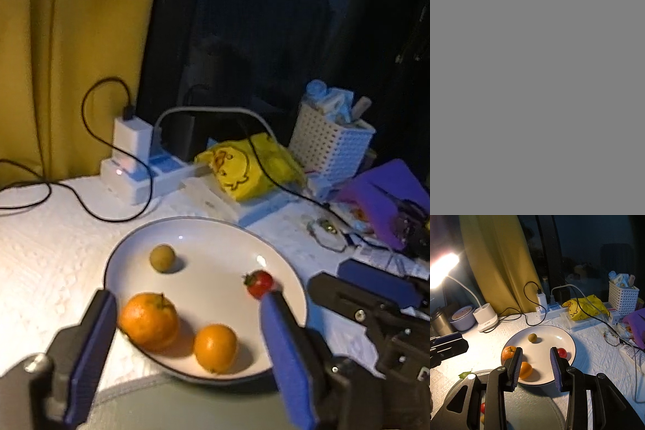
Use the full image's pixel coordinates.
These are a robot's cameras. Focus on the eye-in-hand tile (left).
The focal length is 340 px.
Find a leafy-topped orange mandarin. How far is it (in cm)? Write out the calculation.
Position in the image: (148, 321)
Edge pixels: (127, 300), (174, 342)
Size in pixels = √((174 - 127)² + (342 - 300)²) = 63 px
Actual size ≈ 4.6 cm
Distance from the camera = focal length · actual size / size in pixels = 340 · 4.6 / 63 = 24.8 cm
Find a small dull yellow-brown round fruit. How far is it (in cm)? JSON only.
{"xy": [161, 256], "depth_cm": 30.5}
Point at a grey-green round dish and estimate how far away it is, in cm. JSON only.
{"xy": [233, 417], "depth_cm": 21.4}
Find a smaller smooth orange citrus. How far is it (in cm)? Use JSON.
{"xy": [216, 347], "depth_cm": 22.9}
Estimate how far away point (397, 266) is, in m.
0.359
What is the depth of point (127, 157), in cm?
39.5
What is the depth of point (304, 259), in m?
0.374
